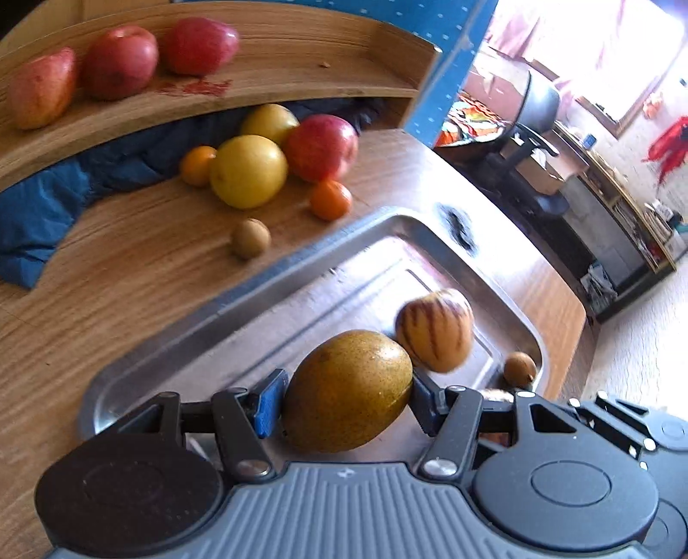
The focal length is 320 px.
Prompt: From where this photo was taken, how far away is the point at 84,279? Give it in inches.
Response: around 6.3 inches

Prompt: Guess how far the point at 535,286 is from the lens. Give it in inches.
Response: around 12.2 inches

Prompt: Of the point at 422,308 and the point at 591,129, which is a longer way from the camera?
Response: the point at 591,129

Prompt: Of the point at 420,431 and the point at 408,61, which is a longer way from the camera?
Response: the point at 408,61

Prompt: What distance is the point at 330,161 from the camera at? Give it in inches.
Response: around 9.4 inches

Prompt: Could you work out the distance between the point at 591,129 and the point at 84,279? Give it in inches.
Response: around 99.1 inches

